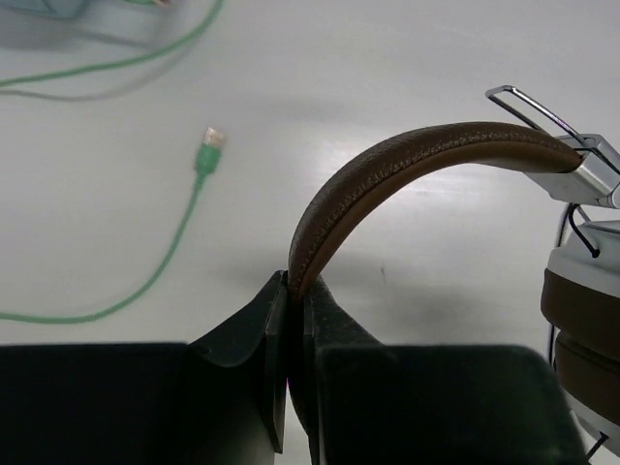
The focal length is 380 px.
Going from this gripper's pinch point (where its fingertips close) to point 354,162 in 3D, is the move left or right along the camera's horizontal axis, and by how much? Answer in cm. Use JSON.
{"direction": "right", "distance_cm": 2.0}

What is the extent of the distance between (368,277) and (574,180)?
160 mm

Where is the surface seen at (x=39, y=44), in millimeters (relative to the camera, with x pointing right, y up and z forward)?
(-195, 138, 267)

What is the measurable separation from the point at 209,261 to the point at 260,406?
211 millimetres

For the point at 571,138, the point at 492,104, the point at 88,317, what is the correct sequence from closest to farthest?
1. the point at 571,138
2. the point at 88,317
3. the point at 492,104

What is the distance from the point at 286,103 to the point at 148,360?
272 mm

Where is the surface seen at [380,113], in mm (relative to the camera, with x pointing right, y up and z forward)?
(51, 94, 288)

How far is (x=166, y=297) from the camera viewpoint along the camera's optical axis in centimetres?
26.1

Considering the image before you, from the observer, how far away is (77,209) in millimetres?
260

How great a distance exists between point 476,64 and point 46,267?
1.154 ft

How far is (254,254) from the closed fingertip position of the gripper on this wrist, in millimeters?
125

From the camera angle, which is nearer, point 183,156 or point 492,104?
point 183,156

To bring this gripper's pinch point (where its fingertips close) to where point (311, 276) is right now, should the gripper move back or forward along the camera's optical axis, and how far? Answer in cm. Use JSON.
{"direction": "back", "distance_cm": 3.0}

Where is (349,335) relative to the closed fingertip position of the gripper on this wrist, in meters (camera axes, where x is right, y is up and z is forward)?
(0.014, -0.005, -0.066)

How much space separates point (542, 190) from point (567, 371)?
0.577ft

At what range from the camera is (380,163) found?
0.117 metres

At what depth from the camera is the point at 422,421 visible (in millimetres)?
30

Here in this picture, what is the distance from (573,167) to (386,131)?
0.172 m

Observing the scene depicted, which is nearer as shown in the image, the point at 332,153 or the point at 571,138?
the point at 571,138

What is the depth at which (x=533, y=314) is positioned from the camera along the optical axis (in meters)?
0.285

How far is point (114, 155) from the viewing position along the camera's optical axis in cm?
26.6

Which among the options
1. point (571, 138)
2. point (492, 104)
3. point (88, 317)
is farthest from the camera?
point (492, 104)

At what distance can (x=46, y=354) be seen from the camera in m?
0.033

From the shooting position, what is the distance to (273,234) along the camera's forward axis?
27.2 cm

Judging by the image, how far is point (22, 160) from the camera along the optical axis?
259 millimetres

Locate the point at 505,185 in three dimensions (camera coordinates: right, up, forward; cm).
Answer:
(14.9, 4.1, 29.2)

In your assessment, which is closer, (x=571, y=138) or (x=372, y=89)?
(x=571, y=138)
